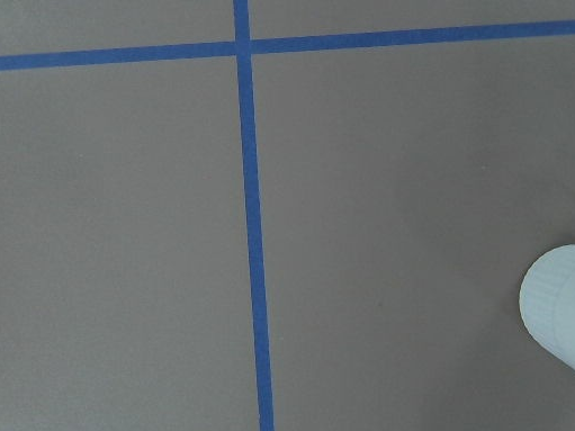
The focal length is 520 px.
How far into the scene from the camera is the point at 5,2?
0.361 m

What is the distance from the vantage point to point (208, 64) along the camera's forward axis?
0.357m

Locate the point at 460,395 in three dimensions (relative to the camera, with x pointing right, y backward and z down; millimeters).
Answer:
(119, -360, 124)

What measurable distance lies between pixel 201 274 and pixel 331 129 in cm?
13.3

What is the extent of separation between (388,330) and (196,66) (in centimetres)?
22.4

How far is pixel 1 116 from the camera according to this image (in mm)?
364

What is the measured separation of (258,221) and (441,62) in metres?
0.166

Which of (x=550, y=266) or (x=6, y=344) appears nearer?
(x=550, y=266)

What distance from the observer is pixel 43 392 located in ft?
1.216

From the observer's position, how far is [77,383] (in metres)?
0.370

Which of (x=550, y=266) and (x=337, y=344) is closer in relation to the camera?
(x=550, y=266)

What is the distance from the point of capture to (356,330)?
0.361 m

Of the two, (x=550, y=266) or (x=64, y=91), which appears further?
(x=64, y=91)

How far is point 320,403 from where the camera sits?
1.194 feet

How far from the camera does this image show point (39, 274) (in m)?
0.367

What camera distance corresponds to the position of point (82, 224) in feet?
1.197

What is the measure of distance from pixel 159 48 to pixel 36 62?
0.280 feet

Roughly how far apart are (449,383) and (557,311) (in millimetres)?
96

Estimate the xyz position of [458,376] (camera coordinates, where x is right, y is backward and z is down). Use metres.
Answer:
(0.117, -0.359, 0.110)

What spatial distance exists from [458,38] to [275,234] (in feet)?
0.600

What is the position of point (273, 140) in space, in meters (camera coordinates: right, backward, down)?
(-0.009, -0.358, -0.052)
